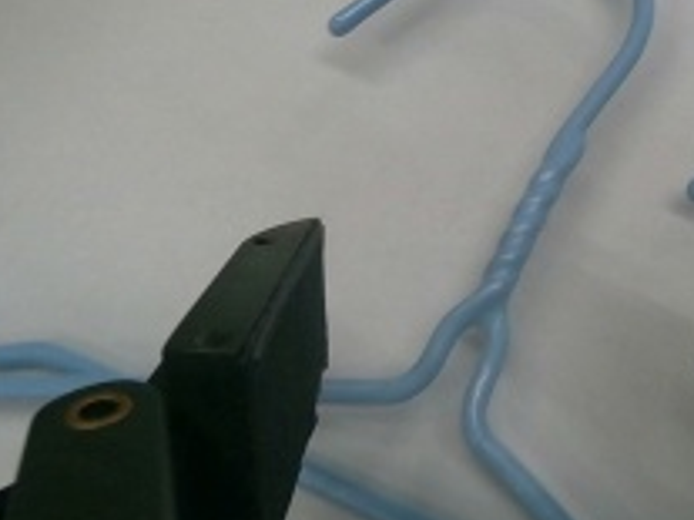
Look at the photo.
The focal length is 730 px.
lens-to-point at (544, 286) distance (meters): 0.129
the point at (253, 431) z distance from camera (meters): 0.072
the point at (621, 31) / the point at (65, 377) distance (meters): 0.130
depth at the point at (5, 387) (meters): 0.155
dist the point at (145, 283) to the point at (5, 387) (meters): 0.033
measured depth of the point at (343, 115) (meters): 0.153
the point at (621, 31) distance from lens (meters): 0.140
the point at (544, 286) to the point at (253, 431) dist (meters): 0.073
